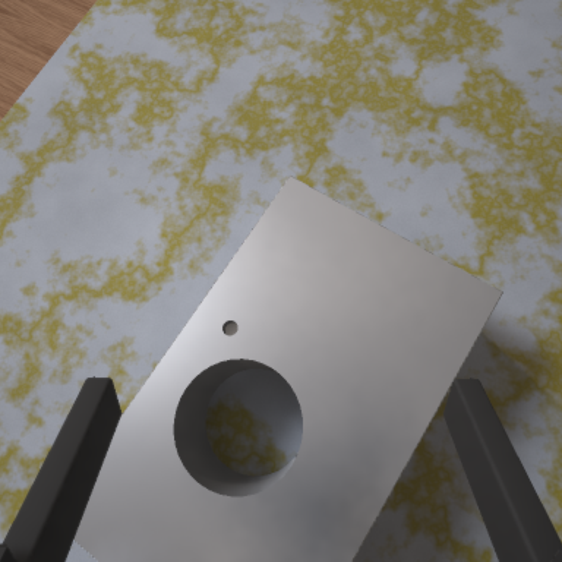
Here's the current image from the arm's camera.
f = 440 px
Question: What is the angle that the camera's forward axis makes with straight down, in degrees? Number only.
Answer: 16

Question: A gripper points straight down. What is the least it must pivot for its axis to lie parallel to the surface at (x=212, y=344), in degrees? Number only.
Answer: 90

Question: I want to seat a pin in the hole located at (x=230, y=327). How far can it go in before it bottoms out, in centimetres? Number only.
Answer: 0.5

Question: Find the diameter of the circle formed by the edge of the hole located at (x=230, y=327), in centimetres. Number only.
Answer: 0.6

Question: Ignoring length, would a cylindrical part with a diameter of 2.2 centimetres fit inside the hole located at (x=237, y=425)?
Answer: Yes.

